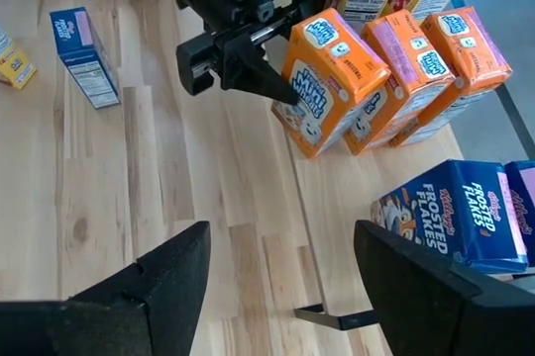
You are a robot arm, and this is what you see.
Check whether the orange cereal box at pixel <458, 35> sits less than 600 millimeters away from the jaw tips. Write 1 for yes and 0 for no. 1
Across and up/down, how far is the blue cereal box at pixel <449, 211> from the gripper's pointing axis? 121 millimeters to the right, 41 millimeters down
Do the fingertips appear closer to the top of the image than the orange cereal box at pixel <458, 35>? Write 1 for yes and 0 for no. 0
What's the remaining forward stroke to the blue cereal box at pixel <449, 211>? around 100 millimeters
